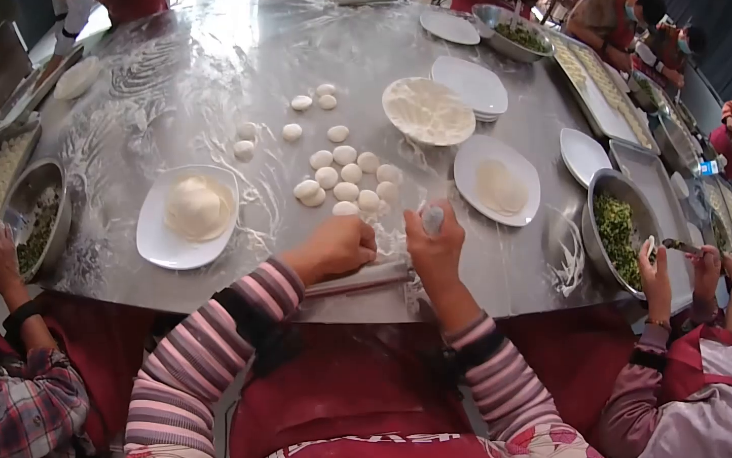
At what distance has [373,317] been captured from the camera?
44.0cm

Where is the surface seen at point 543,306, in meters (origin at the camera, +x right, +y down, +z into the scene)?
(0.309, 0.133, 0.466)

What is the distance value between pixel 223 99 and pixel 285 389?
55.8cm

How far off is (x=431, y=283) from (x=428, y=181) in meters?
0.22

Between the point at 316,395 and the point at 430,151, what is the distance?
0.45 metres

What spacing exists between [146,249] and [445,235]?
439 mm

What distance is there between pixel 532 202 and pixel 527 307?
0.20 m

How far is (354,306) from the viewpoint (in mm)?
436

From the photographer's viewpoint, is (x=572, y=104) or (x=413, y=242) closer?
(x=413, y=242)

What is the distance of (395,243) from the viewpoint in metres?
0.48

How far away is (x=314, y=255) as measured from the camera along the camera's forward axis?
332 millimetres

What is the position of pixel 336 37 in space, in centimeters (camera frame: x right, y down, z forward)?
(-7.6, -49.1, 68.7)

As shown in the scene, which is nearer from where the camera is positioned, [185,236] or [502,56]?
[185,236]

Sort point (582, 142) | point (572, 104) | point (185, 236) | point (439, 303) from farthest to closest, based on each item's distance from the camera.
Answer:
point (572, 104) → point (582, 142) → point (185, 236) → point (439, 303)

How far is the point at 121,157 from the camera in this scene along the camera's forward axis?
1.562 feet

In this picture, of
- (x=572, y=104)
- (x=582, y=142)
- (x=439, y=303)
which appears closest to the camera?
(x=439, y=303)

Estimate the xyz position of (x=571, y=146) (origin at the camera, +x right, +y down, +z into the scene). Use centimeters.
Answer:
(49.4, -20.1, 61.1)

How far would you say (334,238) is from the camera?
35.1cm

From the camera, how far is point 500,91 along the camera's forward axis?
2.065ft

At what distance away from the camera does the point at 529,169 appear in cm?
56.3

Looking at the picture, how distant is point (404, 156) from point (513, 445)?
47.7 centimetres

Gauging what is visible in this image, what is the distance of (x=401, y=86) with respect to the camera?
55.1 cm
